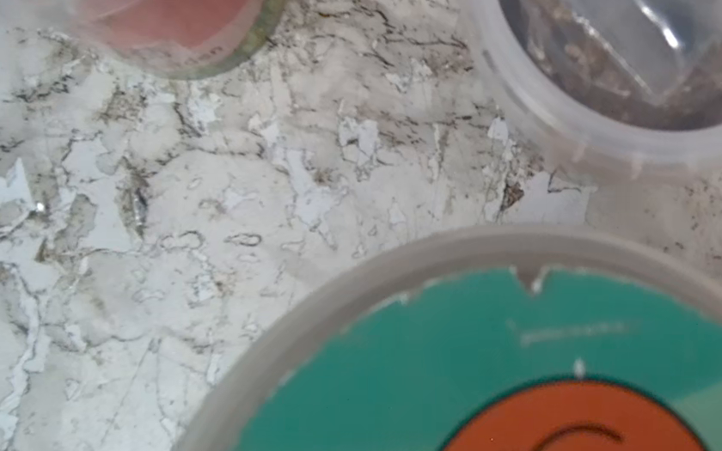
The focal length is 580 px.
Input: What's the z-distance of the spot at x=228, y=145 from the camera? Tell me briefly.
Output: The depth of the spot at x=228, y=145 is 0.169 m.
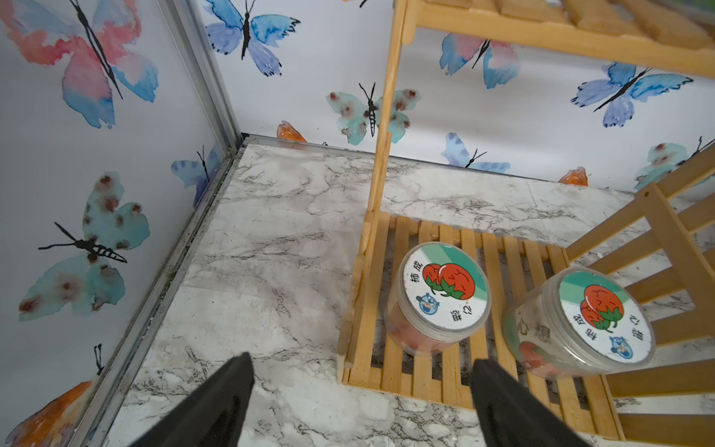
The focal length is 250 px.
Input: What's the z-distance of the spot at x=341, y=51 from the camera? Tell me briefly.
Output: The depth of the spot at x=341, y=51 is 0.360 m.
